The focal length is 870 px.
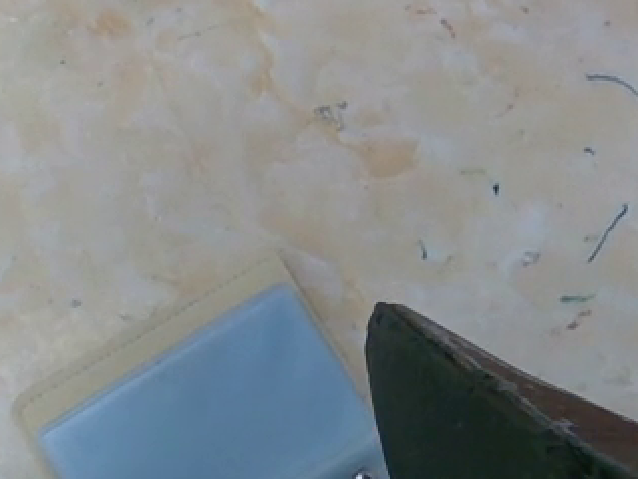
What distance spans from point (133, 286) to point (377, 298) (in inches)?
3.26

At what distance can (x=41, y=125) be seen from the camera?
305mm

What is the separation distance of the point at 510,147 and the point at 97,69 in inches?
5.90

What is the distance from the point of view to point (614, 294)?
0.317 m

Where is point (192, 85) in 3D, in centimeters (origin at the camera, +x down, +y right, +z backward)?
(-5.6, -4.7, -31.5)

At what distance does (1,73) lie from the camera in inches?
12.10

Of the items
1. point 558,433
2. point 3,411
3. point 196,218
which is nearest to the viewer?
point 558,433

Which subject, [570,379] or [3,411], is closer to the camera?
[3,411]

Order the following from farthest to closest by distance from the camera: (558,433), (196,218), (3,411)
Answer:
(196,218) → (3,411) → (558,433)

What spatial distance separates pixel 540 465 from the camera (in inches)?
3.79

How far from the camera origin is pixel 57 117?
306 millimetres

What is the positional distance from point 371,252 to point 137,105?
9.8 centimetres

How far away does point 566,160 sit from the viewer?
0.326 meters

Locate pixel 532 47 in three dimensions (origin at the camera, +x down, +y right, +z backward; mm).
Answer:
(-70, 74, -334)

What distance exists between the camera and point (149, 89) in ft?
1.027

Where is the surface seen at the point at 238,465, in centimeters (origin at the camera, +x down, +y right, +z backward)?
(7.2, -2.7, -27.9)

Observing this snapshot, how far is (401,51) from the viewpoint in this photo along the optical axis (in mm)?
327

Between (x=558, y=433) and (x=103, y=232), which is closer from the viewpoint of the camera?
(x=558, y=433)

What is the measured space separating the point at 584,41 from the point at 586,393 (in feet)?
0.410

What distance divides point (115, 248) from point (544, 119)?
0.517ft

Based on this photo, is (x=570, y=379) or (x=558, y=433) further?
(x=570, y=379)

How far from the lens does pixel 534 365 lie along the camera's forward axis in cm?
30.8

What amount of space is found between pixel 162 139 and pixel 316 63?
0.207 feet
